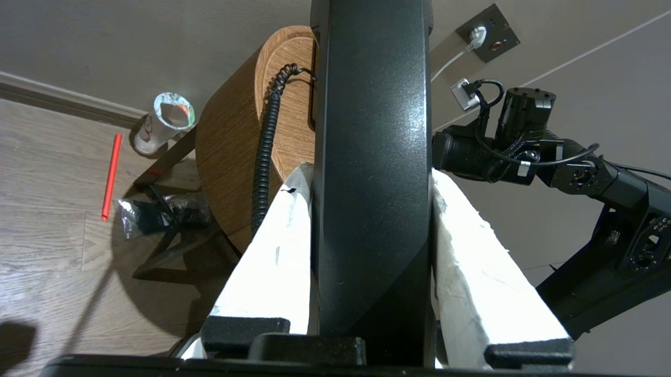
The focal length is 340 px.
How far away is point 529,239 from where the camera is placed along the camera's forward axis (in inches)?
37.75

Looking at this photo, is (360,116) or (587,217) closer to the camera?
(360,116)

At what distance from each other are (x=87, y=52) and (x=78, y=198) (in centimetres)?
33.2

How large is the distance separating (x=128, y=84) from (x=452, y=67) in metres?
0.79

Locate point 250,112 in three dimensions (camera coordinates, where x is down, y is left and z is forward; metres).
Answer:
(-0.098, 0.110, 0.407)

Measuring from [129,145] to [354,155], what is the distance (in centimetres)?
97.5

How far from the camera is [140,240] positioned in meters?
0.84

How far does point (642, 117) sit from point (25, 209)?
55.45 inches

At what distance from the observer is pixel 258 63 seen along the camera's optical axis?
43.2 cm

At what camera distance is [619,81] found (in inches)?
33.53

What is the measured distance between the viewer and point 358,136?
3.88 inches

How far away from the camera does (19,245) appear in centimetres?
67.1

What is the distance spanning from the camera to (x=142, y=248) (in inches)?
32.80

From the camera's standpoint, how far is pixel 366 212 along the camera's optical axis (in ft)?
0.32

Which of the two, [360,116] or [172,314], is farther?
[172,314]

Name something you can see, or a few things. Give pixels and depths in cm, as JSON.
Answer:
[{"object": "cup", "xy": [160, 120], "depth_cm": 79.6}, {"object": "red straw", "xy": [110, 175], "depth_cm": 82.4}]

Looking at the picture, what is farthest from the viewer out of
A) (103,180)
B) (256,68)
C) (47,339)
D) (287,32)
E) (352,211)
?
(103,180)

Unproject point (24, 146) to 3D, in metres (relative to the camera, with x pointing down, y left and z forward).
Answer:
(-0.103, 0.695, 0.723)
